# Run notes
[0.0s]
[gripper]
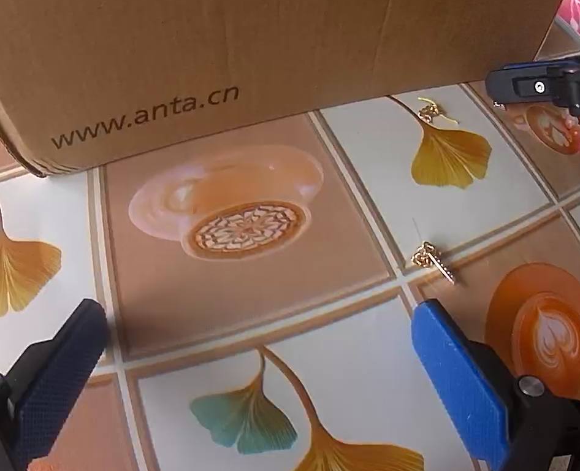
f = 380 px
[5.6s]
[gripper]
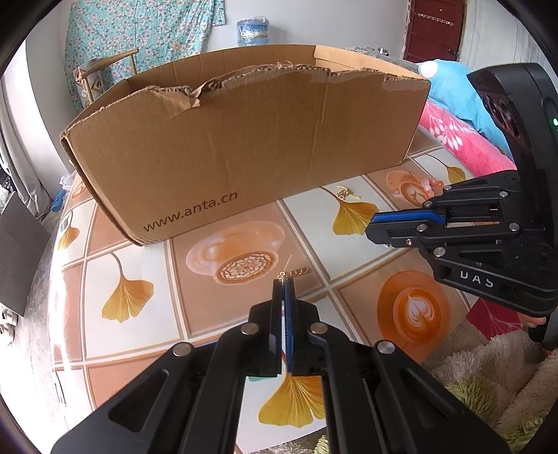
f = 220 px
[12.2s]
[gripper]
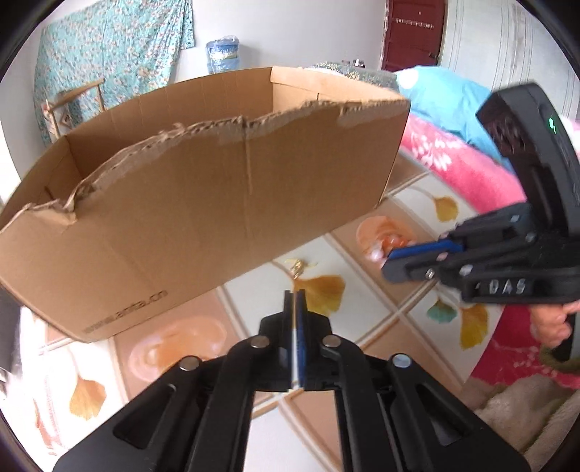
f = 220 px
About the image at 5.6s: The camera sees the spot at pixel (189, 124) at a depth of 10 centimeters.
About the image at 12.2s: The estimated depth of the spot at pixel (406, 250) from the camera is 15 centimeters.
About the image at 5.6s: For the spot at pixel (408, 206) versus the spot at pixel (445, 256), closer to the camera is the spot at pixel (445, 256).
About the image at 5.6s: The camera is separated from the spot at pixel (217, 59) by 22 centimeters.
